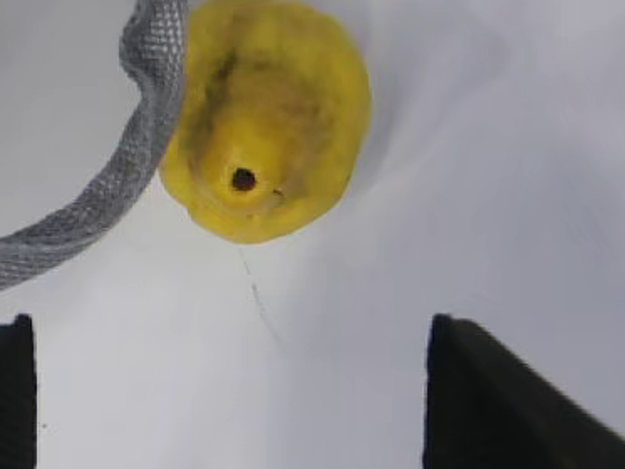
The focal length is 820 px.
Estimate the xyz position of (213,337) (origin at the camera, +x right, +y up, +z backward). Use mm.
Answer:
(-37, -38, -306)

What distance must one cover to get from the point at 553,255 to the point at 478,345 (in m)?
0.226

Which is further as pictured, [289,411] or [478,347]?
[289,411]

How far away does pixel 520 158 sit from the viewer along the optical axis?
320mm

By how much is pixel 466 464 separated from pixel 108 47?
228 millimetres

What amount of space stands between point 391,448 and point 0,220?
16.9 cm

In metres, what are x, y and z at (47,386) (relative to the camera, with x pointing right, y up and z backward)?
(-0.097, -0.056, -0.297)

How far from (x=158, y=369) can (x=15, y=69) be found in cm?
12.1

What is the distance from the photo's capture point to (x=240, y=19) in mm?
227

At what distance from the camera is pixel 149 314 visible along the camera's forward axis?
30.1cm

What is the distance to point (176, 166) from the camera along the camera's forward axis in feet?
0.766

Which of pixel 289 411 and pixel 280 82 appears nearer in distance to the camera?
pixel 280 82

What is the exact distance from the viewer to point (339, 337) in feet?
1.029

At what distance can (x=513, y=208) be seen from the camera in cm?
32.1

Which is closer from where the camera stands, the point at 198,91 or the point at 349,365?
the point at 198,91

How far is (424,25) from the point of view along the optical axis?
0.311 metres

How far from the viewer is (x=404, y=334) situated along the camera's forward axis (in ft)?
1.043
